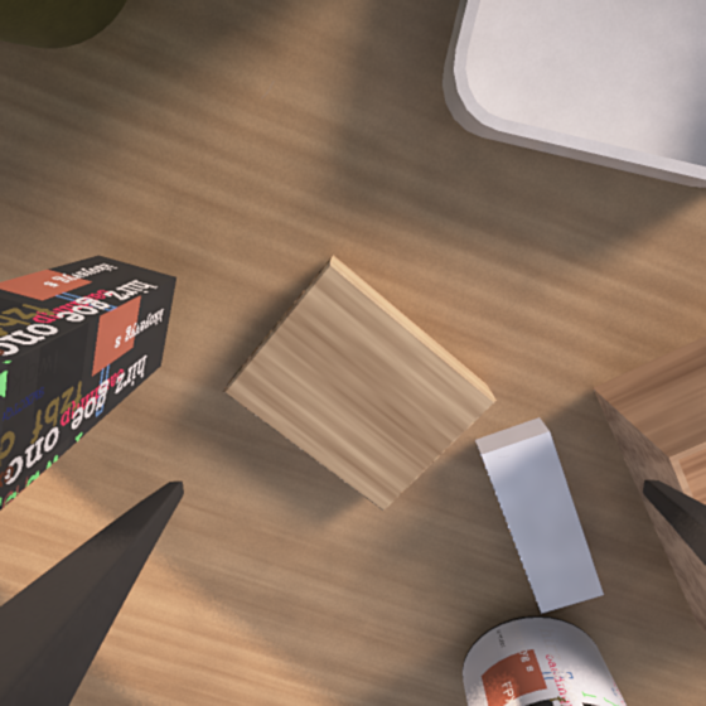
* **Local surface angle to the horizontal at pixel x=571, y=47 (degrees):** 0 deg
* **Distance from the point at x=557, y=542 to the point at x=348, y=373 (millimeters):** 94mm
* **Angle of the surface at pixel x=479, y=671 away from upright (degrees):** 0 deg
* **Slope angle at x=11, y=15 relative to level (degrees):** 85 deg
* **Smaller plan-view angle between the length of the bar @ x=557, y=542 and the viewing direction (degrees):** 27 deg
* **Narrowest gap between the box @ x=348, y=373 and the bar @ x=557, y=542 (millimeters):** 11mm
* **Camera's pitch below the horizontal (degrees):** 72 deg
